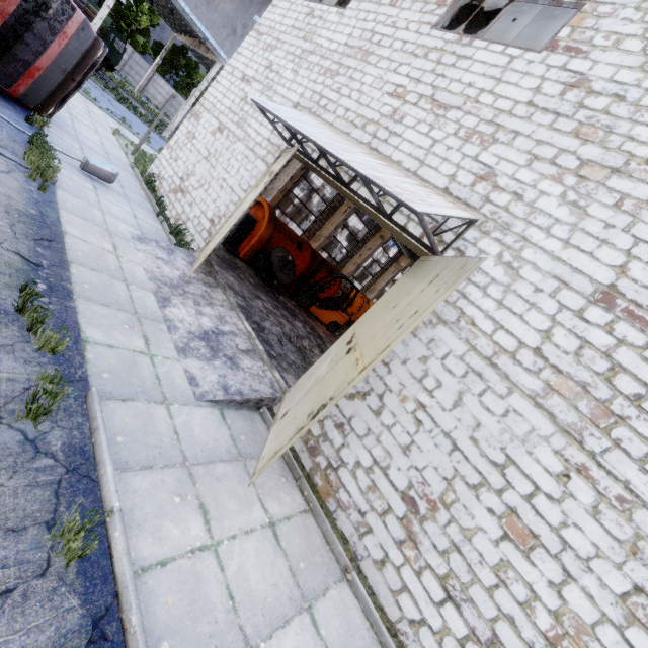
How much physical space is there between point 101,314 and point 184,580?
3949 millimetres

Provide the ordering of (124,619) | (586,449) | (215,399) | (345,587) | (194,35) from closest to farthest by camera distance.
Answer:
1. (124,619)
2. (586,449)
3. (345,587)
4. (215,399)
5. (194,35)

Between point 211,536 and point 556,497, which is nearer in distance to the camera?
point 211,536

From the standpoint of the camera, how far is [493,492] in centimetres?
451

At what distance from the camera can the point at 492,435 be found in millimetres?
4703

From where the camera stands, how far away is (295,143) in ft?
29.2

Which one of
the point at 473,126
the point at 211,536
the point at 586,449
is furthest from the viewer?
the point at 473,126

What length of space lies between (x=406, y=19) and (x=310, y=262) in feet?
29.6

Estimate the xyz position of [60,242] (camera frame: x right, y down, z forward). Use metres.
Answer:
(-4.67, -1.44, 5.74)

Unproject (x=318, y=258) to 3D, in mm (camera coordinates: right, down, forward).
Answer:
(-274, -3214, 15945)

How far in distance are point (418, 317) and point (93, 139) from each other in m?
14.5

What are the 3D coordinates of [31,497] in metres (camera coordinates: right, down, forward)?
(-2.47, 1.47, 2.74)

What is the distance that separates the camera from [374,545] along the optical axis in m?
5.09

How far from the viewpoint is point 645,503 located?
12.3 ft

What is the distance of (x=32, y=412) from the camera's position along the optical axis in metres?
3.15

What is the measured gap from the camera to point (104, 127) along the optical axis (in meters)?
14.9

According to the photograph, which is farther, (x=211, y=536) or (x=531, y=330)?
(x=531, y=330)

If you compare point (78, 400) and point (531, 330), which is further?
point (531, 330)

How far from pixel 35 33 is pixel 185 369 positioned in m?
9.93

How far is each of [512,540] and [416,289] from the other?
3557 millimetres

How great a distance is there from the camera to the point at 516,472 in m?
4.44

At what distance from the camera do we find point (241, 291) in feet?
32.3

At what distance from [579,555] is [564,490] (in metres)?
0.70
